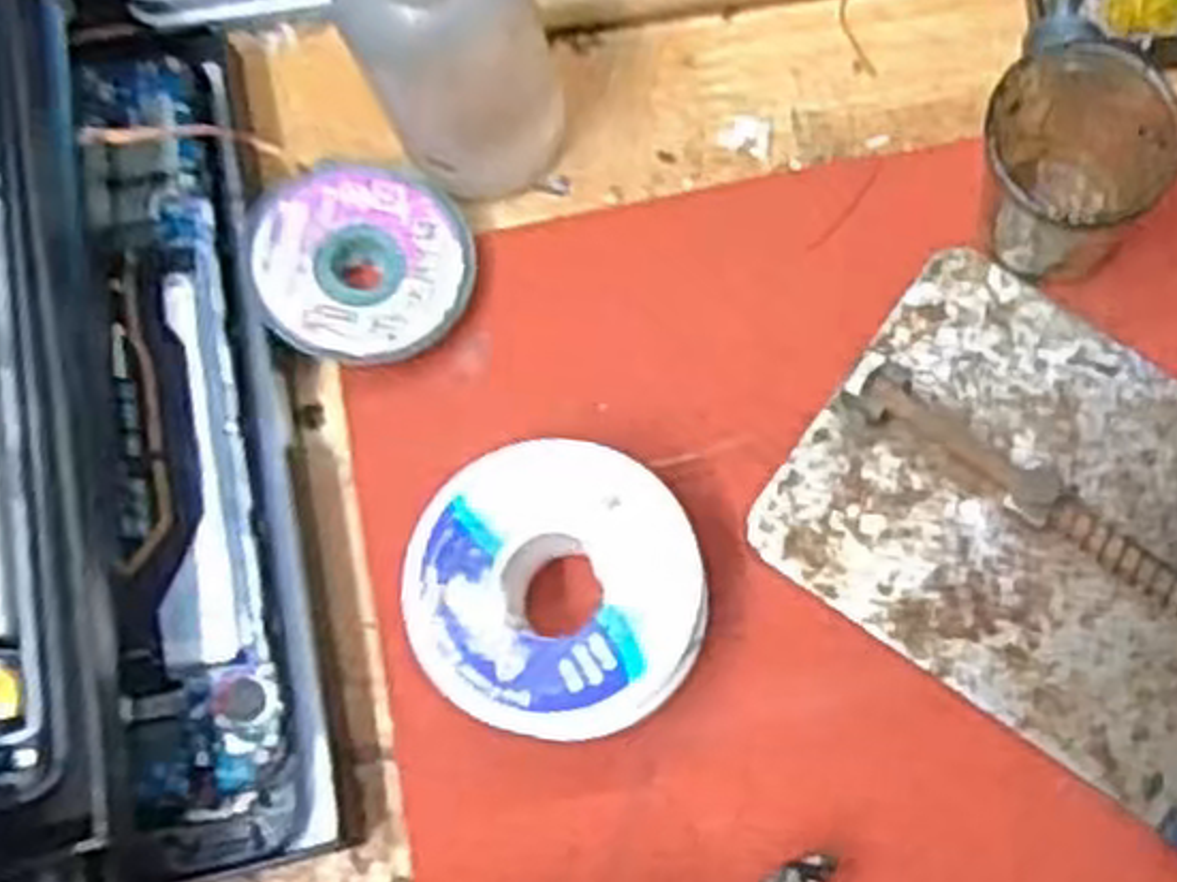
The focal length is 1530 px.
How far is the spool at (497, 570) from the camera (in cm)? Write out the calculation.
Edges: (398, 593), (710, 593)
Real span ~ 6.1 cm
Span in the image = 710 - 398 = 312 px
Distance = focal length * real span / span in the image = 1530 * 6.1 / 312 = 29.9 cm
